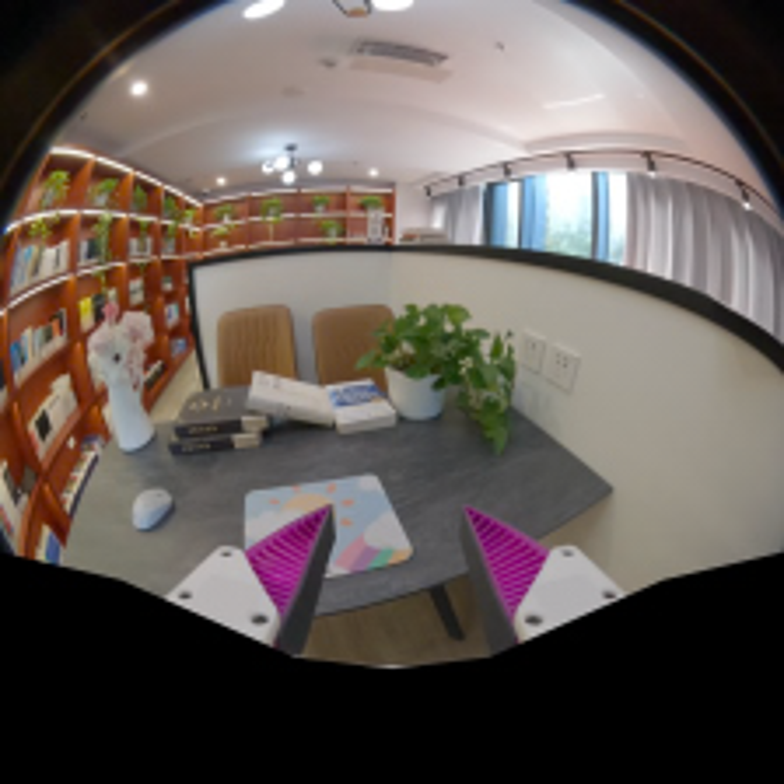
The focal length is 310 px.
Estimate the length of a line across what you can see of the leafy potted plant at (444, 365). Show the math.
True size ≈ 33.3 cm
Edge pixels: (374, 339), (512, 391)
Size in pixels = √((512 − 374)² + (391 − 339)²) = 147 px
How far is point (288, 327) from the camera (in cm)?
145.6
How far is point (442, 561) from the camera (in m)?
0.40
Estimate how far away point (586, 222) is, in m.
2.07
